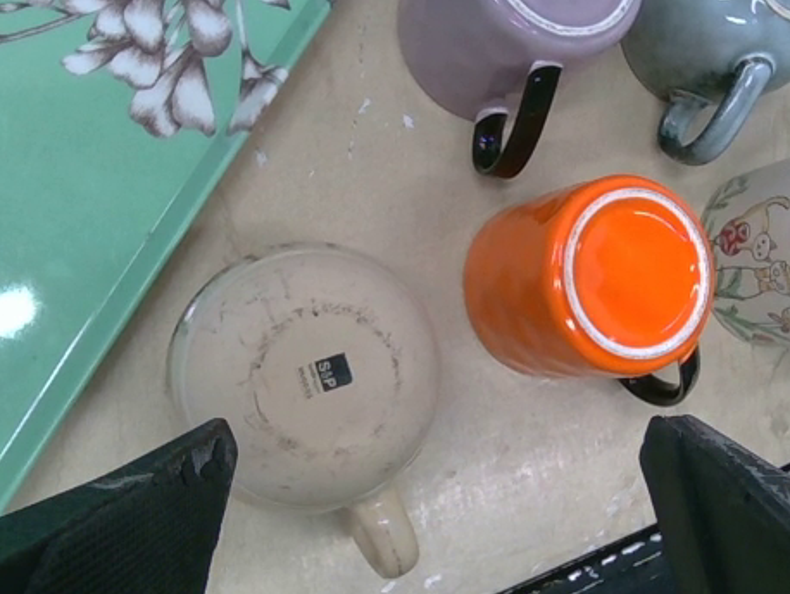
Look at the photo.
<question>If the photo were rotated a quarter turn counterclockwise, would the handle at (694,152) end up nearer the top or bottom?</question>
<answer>top</answer>
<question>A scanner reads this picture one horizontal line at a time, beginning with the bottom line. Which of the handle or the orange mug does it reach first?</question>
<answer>the orange mug</answer>
